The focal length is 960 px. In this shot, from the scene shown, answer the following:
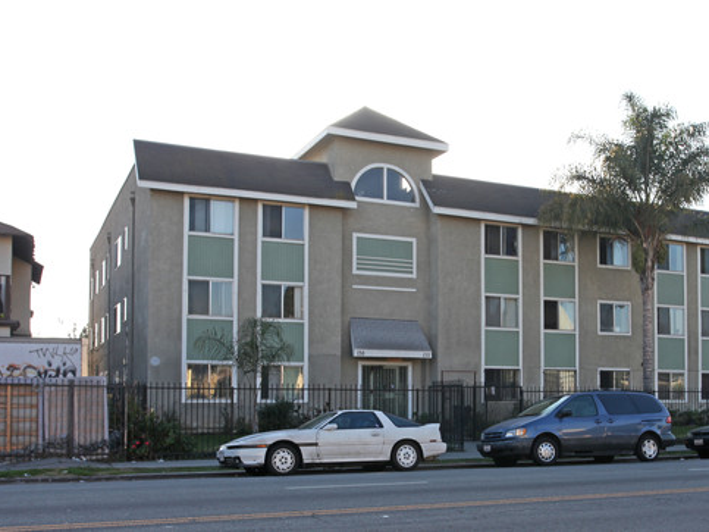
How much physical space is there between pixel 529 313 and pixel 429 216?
5322 mm

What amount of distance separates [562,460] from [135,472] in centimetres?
941

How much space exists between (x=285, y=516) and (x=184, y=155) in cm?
2257

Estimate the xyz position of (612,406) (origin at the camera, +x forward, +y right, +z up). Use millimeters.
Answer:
(20615, 5621, -3051)

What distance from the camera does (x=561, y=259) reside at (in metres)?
36.3

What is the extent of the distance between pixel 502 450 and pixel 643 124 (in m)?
17.1

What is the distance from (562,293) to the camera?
3613cm

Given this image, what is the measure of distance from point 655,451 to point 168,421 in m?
11.0

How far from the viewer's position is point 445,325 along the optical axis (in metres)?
33.5

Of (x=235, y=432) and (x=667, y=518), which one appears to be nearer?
(x=667, y=518)

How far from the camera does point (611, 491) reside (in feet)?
42.9

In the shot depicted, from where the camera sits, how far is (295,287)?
3178 cm

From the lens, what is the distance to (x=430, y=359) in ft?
110

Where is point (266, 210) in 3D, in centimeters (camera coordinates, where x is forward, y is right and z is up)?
(3166, -290, 182)

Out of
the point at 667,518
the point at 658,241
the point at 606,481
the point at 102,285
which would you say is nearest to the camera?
the point at 667,518

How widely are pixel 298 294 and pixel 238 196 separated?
3819mm

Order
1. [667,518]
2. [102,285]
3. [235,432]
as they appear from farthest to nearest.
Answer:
[102,285] > [235,432] > [667,518]

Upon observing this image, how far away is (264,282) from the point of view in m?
31.4

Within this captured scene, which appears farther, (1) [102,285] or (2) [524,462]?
(1) [102,285]

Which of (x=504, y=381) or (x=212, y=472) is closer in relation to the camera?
(x=212, y=472)

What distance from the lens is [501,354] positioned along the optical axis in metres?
34.7

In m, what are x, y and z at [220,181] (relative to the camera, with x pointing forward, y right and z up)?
(30.78, -4.27, 2.70)

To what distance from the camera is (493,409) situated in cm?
3362
